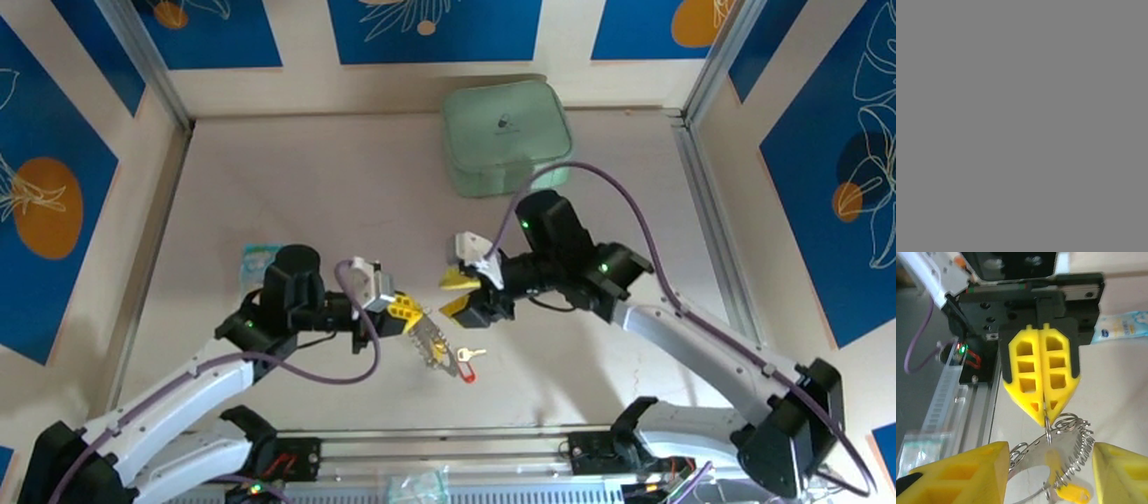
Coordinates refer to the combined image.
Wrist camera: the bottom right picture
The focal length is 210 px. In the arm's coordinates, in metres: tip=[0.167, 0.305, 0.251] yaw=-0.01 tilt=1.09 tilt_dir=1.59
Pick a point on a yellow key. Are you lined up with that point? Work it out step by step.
Yellow key: at (1072, 494)
Going straight down, the gripper lands at: (1060, 501)
Error right in the picture ≈ 0.017 m
Error up in the picture ≈ 0.009 m
Picture right, in the arm's axes = (cos(yaw), sin(yaw)) = (cos(-0.01), sin(-0.01)) = (1.000, -0.010)
Picture up, in the arm's axes = (-sin(yaw), cos(yaw)) = (0.010, 1.000)
Move = error right × picture right + error up × picture up = 0.017 × (1.000, -0.010) + 0.009 × (0.010, 1.000) = (0.017, 0.009) m
New position = tip + move = (0.167, 0.305) + (0.017, 0.009) = (0.184, 0.314) m
Length of the move = √(0.017² + 0.009²) = 0.019 m
Lined up (within 0.02 m)? 0.019 < 0.02, so yes
